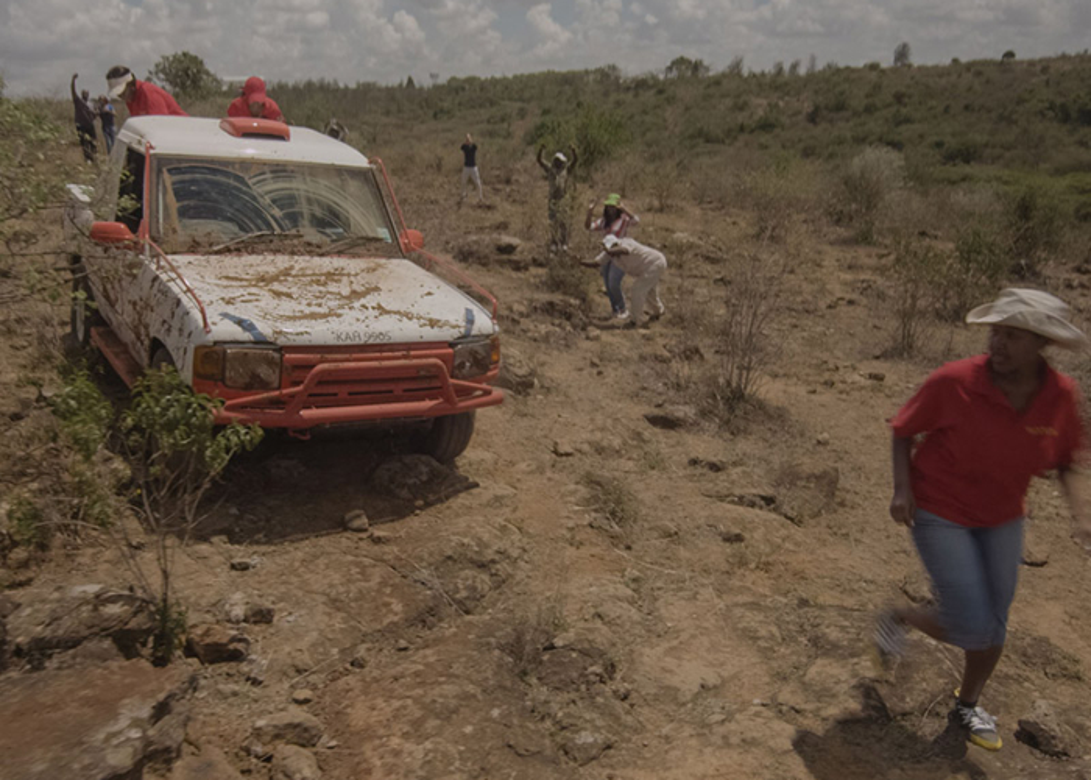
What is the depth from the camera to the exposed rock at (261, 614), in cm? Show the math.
Edge pixels: (244, 614), (274, 614)
Actual span parallel to the image plane ≈ 12.3 cm
Span in the image = 274 − 244 = 30 px
Focal length ≈ 880 px
Distance = focal length × actual span ÷ span in the image = 880 × 12.3 ÷ 30 = 360.8 cm
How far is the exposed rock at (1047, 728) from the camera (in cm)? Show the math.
Edge pixels: (1024, 714), (1072, 756)
Actual span parallel to the image plane ≈ 23.6 cm
Span in the image = √((1072 − 1024)² + (756 − 714)²) = 64 px
Distance = focal length × actual span ÷ span in the image = 880 × 23.6 ÷ 64 = 324.5 cm
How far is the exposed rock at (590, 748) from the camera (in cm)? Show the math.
Edge pixels: (562, 747), (612, 747)
Actual span parallel to the image plane ≈ 17.9 cm
Span in the image = 612 − 562 = 50 px
Distance = focal length × actual span ÷ span in the image = 880 × 17.9 ÷ 50 = 315.0 cm
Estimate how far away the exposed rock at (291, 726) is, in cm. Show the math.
Edge pixels: (252, 726), (323, 729)
Actual span parallel to the image plane ≈ 23.9 cm
Span in the image = √((323 − 252)² + (729 − 726)²) = 71 px
Distance = focal length × actual span ÷ span in the image = 880 × 23.9 ÷ 71 = 296.2 cm
